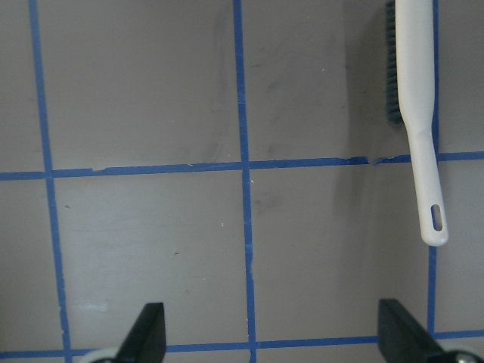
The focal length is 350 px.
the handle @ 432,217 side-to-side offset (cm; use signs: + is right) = +18.1
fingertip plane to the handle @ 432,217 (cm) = 20.4
